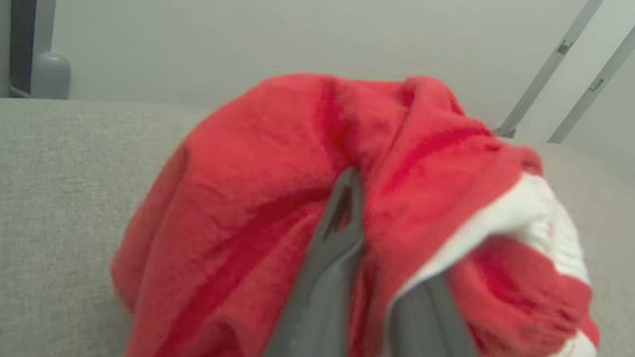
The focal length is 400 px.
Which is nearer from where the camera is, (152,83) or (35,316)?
(35,316)

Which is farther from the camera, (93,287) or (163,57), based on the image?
(163,57)

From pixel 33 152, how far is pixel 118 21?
1.173 feet

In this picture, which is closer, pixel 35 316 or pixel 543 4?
pixel 35 316

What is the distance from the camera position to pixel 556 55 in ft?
3.270

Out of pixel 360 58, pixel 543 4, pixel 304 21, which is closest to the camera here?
pixel 304 21

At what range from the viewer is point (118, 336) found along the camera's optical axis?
0.520 feet

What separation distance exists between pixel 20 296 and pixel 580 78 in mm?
1189

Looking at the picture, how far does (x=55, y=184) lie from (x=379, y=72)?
65.0 centimetres

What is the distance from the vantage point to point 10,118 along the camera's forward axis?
0.855 ft

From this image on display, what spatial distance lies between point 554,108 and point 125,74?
1042 millimetres

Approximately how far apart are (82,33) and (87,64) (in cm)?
4.2

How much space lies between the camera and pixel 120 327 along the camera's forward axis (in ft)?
0.528

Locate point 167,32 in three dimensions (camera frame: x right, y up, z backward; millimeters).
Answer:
(-201, 198, -561)

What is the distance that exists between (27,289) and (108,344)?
0.041 meters

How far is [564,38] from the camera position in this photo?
3.224 feet

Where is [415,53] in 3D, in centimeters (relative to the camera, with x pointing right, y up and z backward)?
(19.8, 25.5, -78.5)

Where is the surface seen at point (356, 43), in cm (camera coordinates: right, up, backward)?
(7.0, 24.3, -70.7)

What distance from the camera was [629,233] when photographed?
381 mm

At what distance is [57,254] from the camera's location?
18.3 cm

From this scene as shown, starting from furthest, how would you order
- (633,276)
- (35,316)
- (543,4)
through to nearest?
(543,4)
(633,276)
(35,316)

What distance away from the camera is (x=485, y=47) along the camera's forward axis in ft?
2.834

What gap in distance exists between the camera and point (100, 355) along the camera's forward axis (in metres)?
0.152
